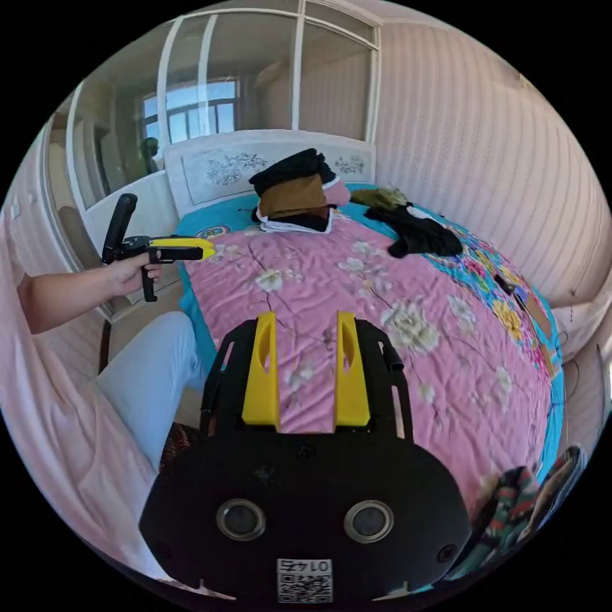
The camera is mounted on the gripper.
1. Compared with pixel (254, 267), is pixel (322, 361) closer to the camera? Answer yes or no.
Yes.
2. Give the depth of pixel (320, 306) relative to the camera. In mm, please.
About 488 mm from the camera.
3. Could you estimate how far pixel (423, 394) is from the camera, in mm?
The camera is 326 mm from pixel (423, 394).
4. Report the depth value at pixel (417, 298). In mm, please.
Roughly 521 mm.
5. What is the distance between the camera and pixel (304, 363), in mm?
Roughly 379 mm.
6. Find the depth of pixel (451, 378). In mm, please.
I'd say 348 mm.
7. how far apart pixel (423, 394) and pixel (451, 378)
In mm, please.
approx 108 mm
